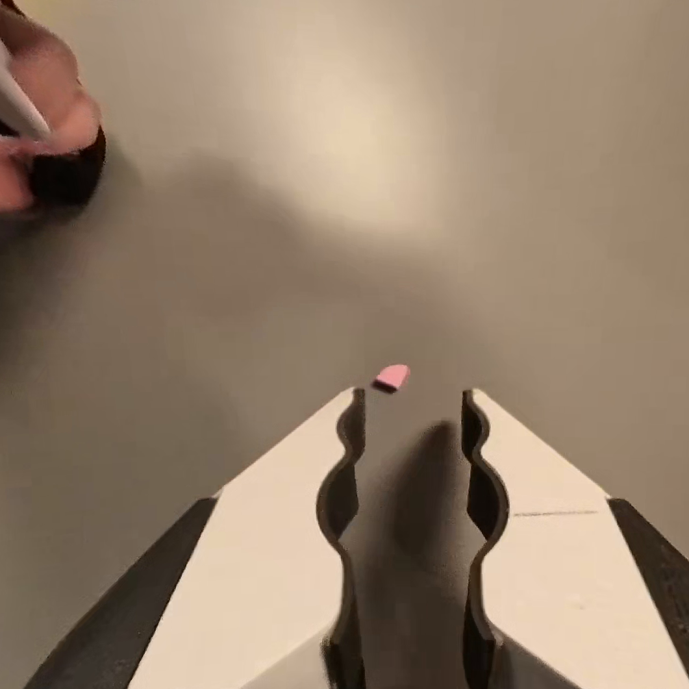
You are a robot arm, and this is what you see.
### How much distance separates the camera from the spot at 289,250? Roughly is fine. Write numbers in words.
eight inches

### Depth-wise, which is further back, the spot at 247,411 or the spot at 661,452?
the spot at 247,411

### depth of the spot at 97,132
Roughly is fine. Write numbers in words.
ten inches

### Is it the spot at 402,471 or the spot at 36,467 that's closer to the camera?
the spot at 402,471

### distance camera the spot at 115,458
Roughly is fine. Write numbers in words.
eight inches

